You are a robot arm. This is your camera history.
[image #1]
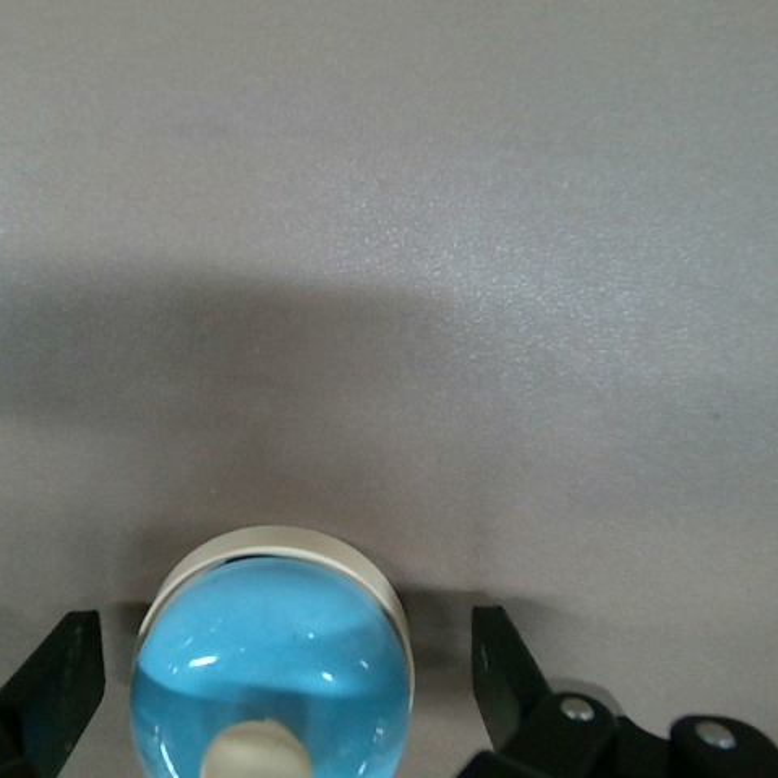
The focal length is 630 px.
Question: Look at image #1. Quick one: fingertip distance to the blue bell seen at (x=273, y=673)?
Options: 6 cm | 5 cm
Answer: 5 cm

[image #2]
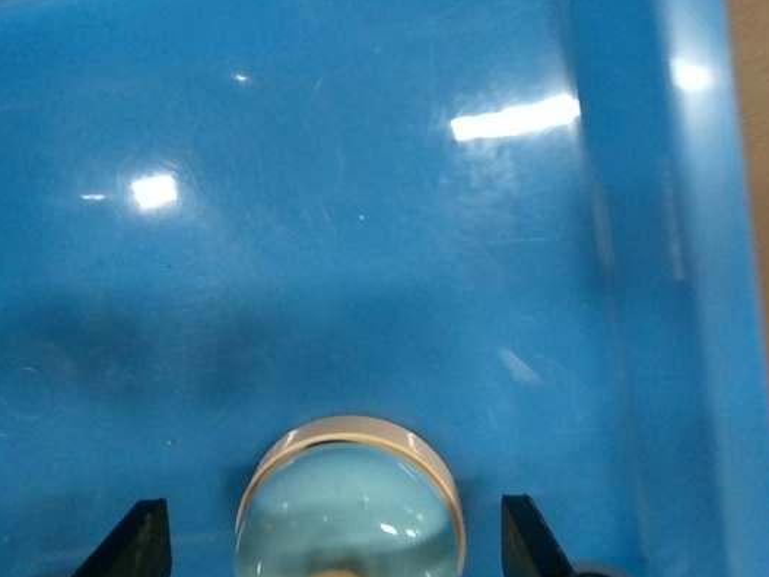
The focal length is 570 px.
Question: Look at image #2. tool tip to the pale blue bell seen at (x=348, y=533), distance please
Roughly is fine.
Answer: 3 cm

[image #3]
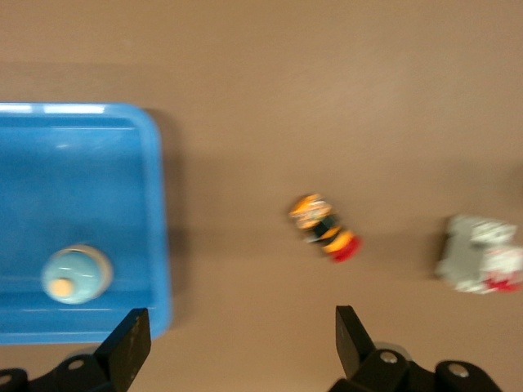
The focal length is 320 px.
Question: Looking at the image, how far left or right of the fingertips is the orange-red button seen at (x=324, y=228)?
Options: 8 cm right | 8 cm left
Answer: 8 cm right

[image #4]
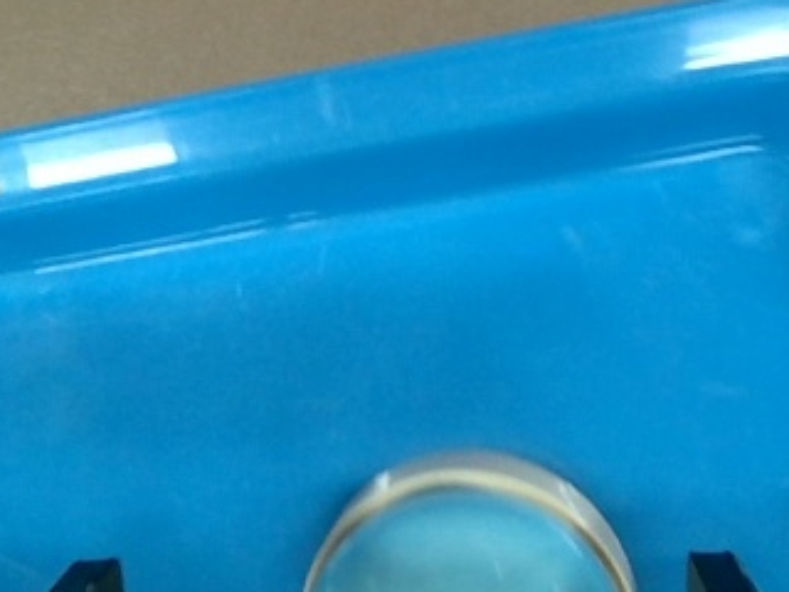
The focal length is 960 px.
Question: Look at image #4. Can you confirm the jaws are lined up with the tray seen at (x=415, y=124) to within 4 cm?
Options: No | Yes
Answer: No

